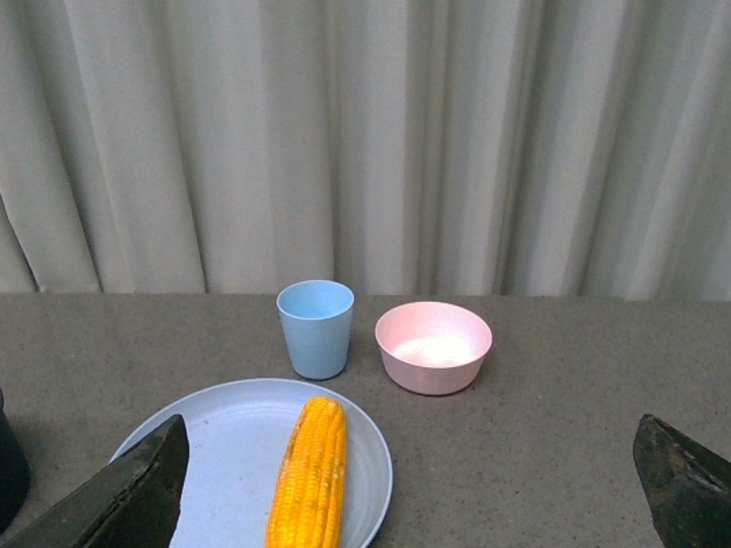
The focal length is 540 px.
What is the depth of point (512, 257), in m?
0.731
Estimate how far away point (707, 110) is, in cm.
58.7
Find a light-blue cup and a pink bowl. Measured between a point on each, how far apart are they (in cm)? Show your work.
Light-blue cup: pixel (315, 337), depth ≈ 52.6 cm
Pink bowl: pixel (434, 344), depth ≈ 60.5 cm
Difference across the image ≈ 12.8 cm
Depth difference = 60.5 − 52.6 = 7.9 cm
Straight-line distance = √(difference across the image² + depth difference²) = √(12.8² + 7.9²) = 15.0 cm
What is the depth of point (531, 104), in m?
0.634
